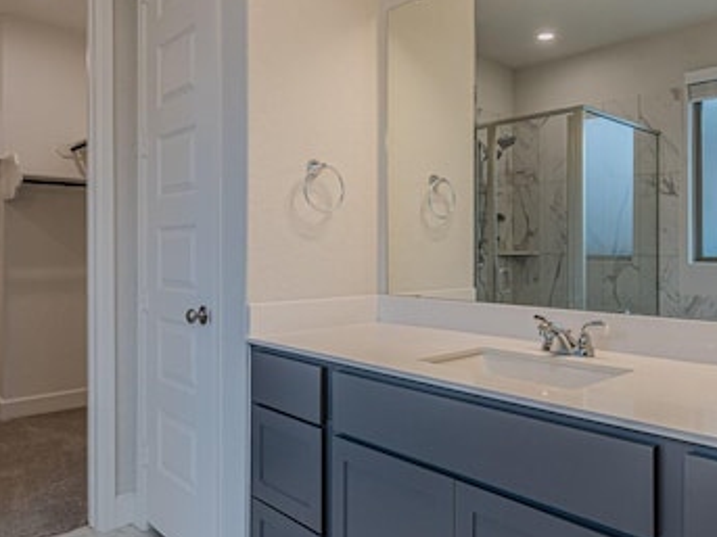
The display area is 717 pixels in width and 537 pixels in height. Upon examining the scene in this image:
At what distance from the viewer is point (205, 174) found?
6.85 ft

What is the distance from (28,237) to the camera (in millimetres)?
4251

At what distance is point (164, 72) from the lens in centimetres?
239

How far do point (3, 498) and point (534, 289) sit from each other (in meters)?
2.61

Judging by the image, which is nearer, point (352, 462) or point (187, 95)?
point (352, 462)

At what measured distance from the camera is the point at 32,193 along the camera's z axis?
4.29 metres

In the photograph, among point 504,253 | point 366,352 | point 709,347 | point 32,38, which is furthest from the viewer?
point 32,38

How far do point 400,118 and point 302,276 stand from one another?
0.69m

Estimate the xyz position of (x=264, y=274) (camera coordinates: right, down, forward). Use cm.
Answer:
(-28, 2, 192)

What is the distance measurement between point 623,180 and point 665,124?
18cm

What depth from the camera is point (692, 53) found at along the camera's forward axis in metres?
1.39

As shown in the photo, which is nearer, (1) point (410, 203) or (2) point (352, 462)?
(2) point (352, 462)

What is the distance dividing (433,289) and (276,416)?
68 centimetres

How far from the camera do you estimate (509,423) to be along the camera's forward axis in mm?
1122

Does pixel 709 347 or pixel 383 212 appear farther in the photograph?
pixel 383 212

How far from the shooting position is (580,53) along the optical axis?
5.39 feet

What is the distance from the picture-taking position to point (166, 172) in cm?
237

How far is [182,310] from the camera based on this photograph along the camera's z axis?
7.44ft

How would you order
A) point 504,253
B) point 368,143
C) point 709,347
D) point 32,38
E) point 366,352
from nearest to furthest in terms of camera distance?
point 709,347 < point 366,352 < point 504,253 < point 368,143 < point 32,38

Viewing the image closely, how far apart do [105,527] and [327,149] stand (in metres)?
1.79

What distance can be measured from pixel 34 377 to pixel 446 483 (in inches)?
151

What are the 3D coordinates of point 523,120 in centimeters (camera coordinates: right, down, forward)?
(52, -47, 181)

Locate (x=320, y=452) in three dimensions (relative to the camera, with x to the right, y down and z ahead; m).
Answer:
(-0.09, 0.48, 1.61)
